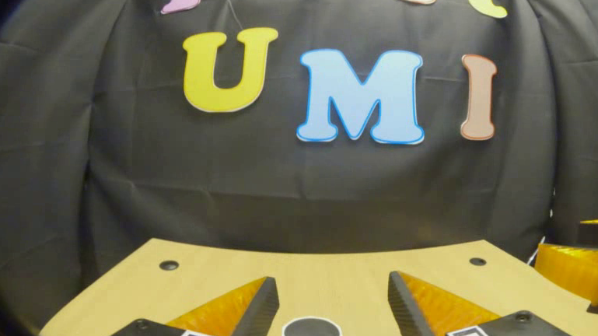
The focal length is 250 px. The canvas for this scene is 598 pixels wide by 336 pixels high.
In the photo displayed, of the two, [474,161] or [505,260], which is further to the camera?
[474,161]

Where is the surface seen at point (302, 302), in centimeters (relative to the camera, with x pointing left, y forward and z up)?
(0.1, 43.2, -31.0)

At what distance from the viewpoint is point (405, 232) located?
73.9 centimetres

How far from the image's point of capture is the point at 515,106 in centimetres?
65.3

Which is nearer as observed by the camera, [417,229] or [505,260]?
[505,260]

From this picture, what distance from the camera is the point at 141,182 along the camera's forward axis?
804 mm

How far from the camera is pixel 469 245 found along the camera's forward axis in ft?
2.094

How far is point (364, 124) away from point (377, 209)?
12.09 inches

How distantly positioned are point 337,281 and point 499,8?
1.400 metres

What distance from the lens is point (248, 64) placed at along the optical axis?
0.733 m

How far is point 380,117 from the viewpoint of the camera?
28.05 inches

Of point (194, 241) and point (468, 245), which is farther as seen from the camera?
point (194, 241)

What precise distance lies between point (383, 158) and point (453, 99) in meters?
0.348

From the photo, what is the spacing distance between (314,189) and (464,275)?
0.521 meters

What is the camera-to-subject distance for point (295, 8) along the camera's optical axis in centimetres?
70.3

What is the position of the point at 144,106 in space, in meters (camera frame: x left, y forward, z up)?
(0.596, 0.778, 0.252)

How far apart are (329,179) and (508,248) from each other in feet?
2.801

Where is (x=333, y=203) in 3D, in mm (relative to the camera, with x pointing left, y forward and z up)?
(-104, 749, -125)

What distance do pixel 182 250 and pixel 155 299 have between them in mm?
249

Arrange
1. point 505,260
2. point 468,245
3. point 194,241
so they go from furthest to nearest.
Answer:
point 194,241 → point 468,245 → point 505,260

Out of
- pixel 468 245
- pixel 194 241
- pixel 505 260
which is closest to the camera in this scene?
pixel 505 260

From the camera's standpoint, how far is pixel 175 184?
2.593 ft

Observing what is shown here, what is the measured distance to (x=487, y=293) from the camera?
367mm
